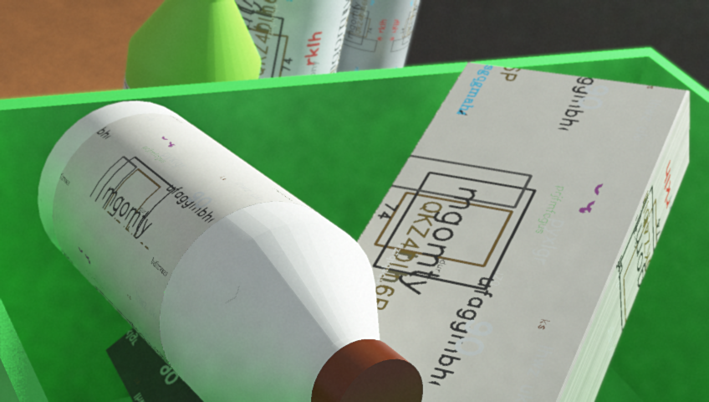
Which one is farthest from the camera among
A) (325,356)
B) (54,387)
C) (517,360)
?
(54,387)

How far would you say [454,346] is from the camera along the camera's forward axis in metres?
0.435

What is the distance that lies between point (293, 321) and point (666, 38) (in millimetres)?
829

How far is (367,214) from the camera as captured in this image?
0.623 m

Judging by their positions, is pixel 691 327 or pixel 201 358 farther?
pixel 691 327

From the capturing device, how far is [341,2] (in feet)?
2.474

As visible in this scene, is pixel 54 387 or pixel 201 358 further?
pixel 54 387

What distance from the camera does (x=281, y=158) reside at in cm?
57.4

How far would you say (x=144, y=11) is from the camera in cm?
235.7

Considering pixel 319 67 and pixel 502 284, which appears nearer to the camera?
pixel 502 284

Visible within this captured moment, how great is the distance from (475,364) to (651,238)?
0.111m

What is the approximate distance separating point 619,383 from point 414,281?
277 mm

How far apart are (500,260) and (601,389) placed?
25.7cm

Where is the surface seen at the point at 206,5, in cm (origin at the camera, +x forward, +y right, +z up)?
(63.0, -7.3, 9.6)

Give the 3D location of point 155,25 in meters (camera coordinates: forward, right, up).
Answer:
(0.638, -0.099, 0.087)

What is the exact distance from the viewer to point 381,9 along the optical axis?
0.817 metres

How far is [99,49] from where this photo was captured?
7.223 ft

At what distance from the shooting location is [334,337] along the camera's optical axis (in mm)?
371

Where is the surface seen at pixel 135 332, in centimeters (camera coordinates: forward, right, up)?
(53.0, -9.0, -5.4)

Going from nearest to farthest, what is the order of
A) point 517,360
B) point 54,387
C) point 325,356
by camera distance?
point 325,356
point 517,360
point 54,387

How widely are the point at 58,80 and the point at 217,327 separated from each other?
178.0 centimetres

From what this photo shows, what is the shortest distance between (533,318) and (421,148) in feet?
0.345

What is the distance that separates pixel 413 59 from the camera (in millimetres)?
1198
